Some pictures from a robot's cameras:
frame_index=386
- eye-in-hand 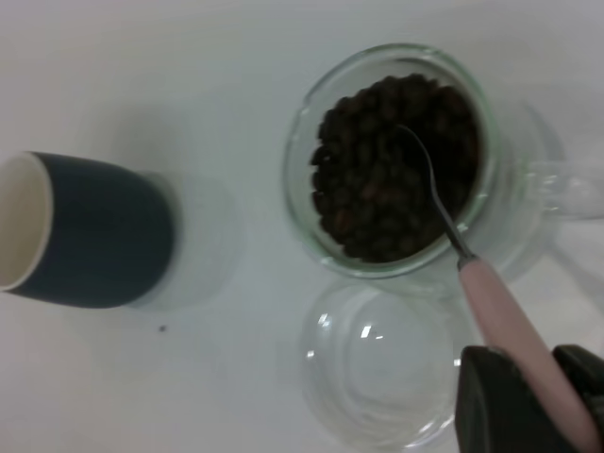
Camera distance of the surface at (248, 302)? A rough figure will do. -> 335 mm.
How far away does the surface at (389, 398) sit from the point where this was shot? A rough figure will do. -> Roughly 280 mm from the viewpoint.
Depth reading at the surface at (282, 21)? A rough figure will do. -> Its depth is about 350 mm.
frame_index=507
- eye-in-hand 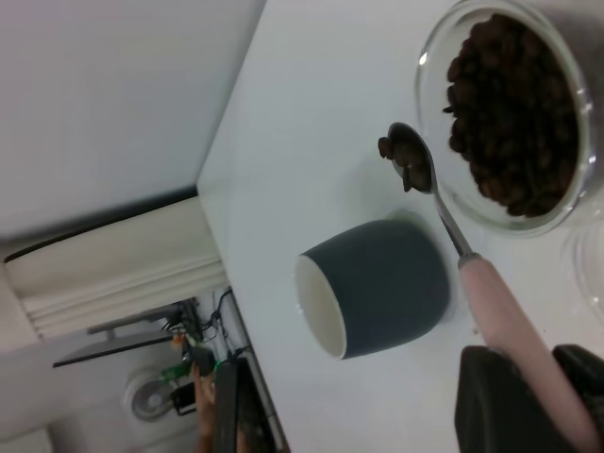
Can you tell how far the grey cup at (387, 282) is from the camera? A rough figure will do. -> Roughly 377 mm.
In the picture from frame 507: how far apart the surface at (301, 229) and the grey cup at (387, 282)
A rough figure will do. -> It's about 258 mm.
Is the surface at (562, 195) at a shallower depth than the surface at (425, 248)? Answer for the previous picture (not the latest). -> nope
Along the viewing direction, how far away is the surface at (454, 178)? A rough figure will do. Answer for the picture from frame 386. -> Estimated at 208 mm.
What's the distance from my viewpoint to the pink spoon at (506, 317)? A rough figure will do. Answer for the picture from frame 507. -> Maybe 122 mm.
